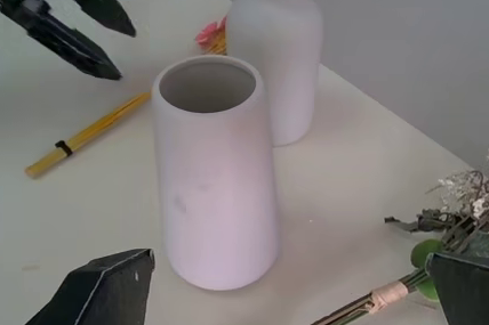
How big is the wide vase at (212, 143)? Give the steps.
Actual size ≈ 14.7 cm
Edges: (205, 55), (226, 289)
Size in pixels = sqrt((226 - 205)^2 + (289 - 55)^2) = 235 px
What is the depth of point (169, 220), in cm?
27.3
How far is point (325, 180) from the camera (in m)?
0.378
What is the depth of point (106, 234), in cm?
33.8
